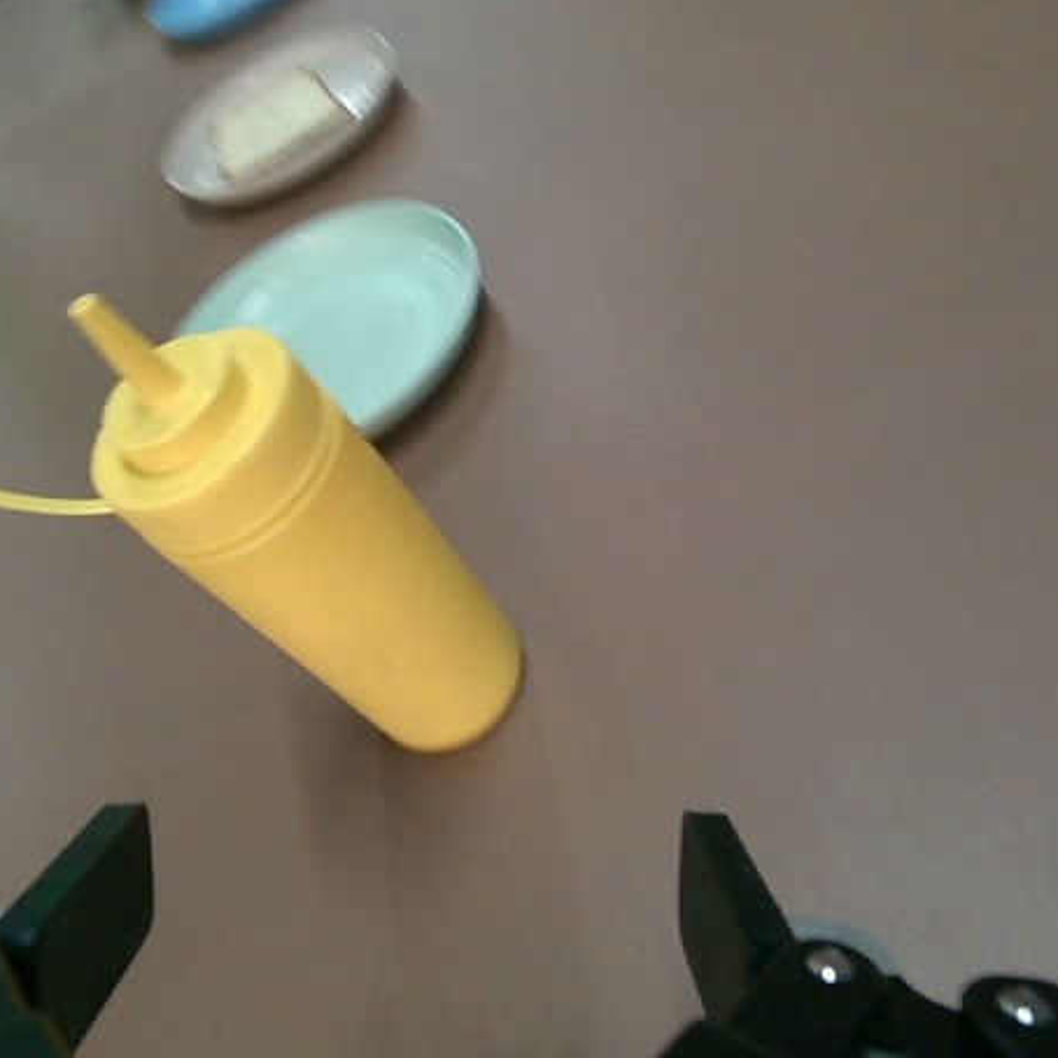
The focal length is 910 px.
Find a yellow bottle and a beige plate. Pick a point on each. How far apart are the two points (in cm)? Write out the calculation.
Yellow bottle: at (231, 462), depth: about 20.6 cm
Beige plate: at (350, 57), depth: about 72.5 cm
Difference across the image: about 35.4 cm
Depth difference = 72.5 - 20.6 = 51.9 cm
Distance = sqrt(difference across the image^2 + depth difference^2) = sqrt(35.4^2 + 51.9^2) = 62.8 cm
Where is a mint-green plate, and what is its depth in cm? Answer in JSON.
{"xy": [367, 287], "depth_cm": 52.4}
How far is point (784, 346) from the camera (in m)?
0.386
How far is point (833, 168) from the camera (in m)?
0.444
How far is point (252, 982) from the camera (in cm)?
30.7
